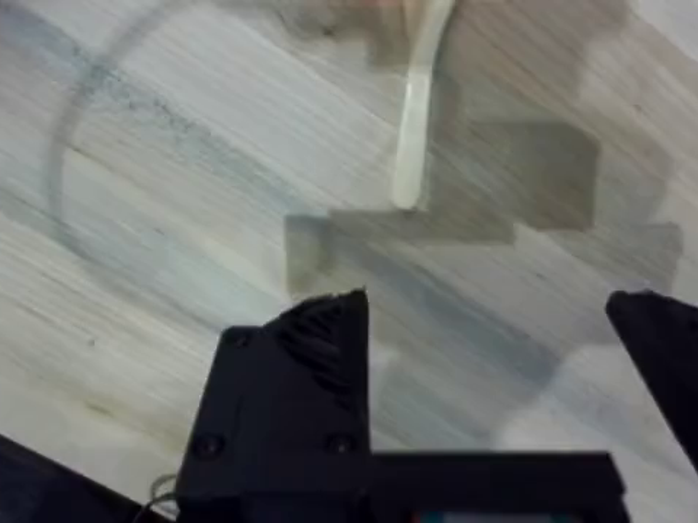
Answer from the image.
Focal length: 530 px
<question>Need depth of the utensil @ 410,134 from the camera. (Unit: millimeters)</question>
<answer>230</answer>
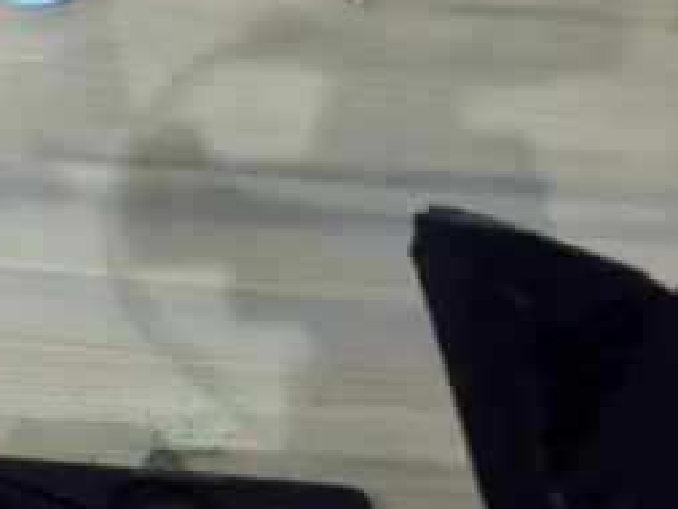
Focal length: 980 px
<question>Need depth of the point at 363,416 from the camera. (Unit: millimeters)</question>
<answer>512</answer>
